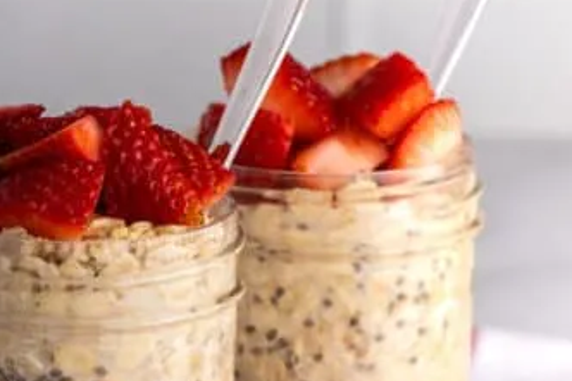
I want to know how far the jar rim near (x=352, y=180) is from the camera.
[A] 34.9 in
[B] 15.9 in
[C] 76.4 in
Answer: [A] 34.9 in
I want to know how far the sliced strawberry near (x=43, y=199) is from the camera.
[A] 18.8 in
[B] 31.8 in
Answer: [B] 31.8 in
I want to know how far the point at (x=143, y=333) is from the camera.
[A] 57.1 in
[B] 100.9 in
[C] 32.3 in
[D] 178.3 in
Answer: [C] 32.3 in
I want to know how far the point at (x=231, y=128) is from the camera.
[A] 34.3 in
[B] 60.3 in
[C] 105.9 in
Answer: [A] 34.3 in
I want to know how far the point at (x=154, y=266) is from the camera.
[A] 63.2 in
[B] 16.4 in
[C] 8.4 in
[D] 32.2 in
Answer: [D] 32.2 in
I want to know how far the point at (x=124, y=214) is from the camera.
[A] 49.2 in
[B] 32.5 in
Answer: [B] 32.5 in
